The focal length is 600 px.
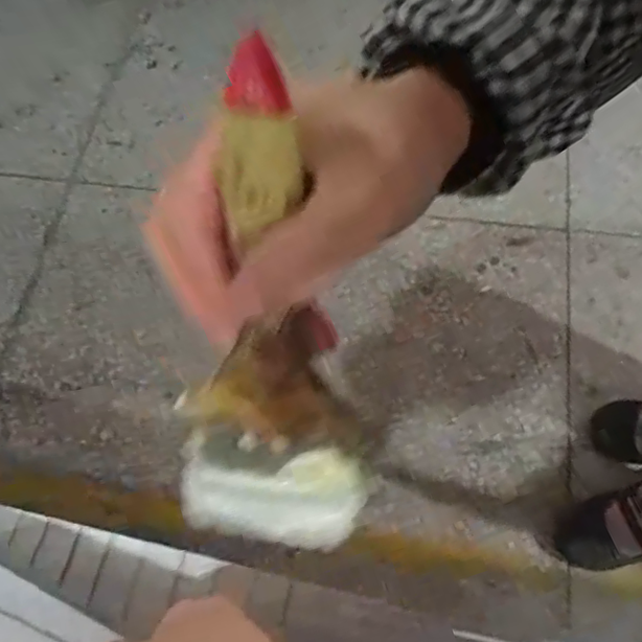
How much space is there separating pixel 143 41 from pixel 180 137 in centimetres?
28.0

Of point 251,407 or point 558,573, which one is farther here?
point 558,573

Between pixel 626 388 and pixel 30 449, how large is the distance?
99.2 centimetres

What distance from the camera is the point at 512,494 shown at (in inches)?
37.54

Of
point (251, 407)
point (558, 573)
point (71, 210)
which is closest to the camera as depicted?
point (251, 407)

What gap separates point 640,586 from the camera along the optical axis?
0.879 m

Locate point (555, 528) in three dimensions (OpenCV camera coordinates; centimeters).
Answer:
(36.0, 31.8, 92.4)

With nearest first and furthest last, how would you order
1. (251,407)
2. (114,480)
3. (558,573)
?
(251,407) → (558,573) → (114,480)

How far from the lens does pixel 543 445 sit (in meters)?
0.980

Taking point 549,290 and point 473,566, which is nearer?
point 473,566

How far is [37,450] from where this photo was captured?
3.297ft

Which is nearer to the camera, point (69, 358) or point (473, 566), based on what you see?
point (473, 566)

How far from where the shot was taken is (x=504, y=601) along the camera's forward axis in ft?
2.881

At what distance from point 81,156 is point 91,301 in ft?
0.996

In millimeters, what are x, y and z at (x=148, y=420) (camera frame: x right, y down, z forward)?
(-289, 168, 1017)

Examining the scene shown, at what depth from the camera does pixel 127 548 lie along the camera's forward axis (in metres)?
0.275

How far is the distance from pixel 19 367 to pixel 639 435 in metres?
1.040

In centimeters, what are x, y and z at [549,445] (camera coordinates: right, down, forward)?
(37.0, 20.3, 97.8)

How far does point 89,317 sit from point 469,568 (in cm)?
76.9

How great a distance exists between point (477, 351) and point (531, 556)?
33.5 cm

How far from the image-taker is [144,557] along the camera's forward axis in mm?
273

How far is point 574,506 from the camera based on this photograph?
3.059ft

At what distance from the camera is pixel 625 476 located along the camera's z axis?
936 millimetres
